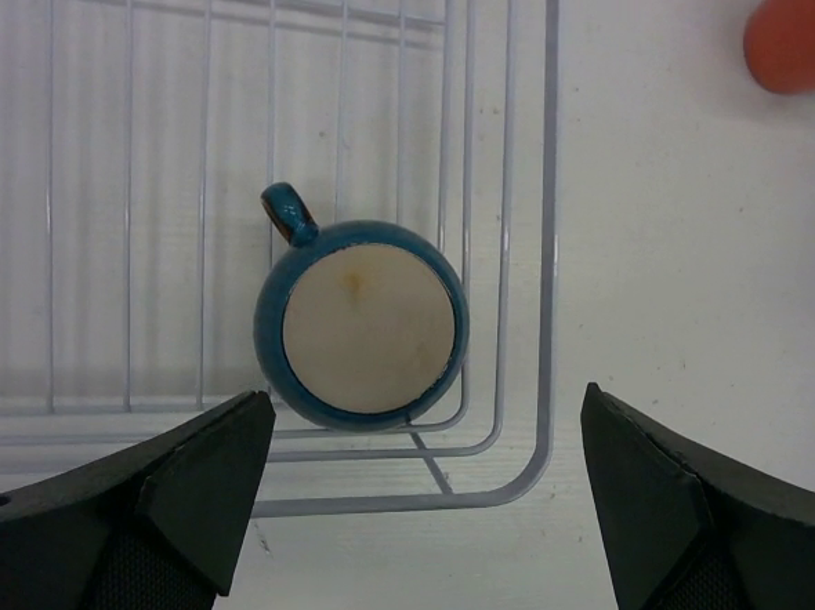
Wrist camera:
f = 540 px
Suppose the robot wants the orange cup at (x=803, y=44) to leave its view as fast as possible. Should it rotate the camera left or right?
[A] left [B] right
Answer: A
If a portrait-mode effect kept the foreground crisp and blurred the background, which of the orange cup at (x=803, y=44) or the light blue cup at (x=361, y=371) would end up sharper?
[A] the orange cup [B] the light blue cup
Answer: B
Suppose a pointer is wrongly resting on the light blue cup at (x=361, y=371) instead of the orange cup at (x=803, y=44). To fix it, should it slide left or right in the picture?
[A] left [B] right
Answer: B
